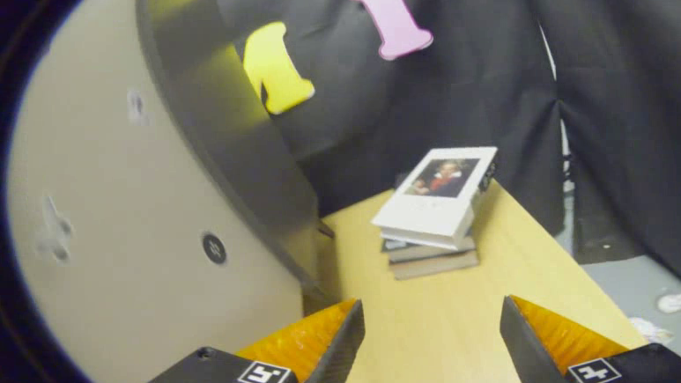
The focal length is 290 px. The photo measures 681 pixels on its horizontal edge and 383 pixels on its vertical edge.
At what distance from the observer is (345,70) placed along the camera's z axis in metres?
0.75

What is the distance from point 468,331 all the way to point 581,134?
2.818 ft

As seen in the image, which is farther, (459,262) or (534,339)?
(459,262)

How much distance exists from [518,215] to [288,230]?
412mm

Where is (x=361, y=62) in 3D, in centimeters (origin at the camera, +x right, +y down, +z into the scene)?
(3.7, -41.8, 73.4)

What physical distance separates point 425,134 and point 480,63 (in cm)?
31.3

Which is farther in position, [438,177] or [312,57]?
[312,57]

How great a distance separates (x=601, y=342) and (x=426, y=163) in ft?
1.68

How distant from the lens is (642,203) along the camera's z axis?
533mm

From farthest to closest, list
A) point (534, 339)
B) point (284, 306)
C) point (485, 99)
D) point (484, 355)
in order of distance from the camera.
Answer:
point (485, 99) > point (284, 306) > point (484, 355) > point (534, 339)

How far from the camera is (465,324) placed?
326mm

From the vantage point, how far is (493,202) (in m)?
0.50

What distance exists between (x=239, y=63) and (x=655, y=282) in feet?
5.66

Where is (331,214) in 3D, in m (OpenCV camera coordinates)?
(-0.028, 0.078, 0.855)

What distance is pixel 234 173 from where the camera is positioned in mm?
390

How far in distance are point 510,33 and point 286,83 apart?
0.71m

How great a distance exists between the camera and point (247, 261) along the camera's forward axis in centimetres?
35.0

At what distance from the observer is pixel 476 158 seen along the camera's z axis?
1.561 ft

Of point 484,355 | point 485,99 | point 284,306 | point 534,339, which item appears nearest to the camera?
point 534,339

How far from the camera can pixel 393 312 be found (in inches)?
16.40

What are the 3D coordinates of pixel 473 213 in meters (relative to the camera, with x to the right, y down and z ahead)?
(0.205, 0.039, 0.401)

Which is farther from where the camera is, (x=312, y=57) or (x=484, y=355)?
(x=312, y=57)

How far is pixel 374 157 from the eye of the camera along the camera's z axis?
80.1 cm
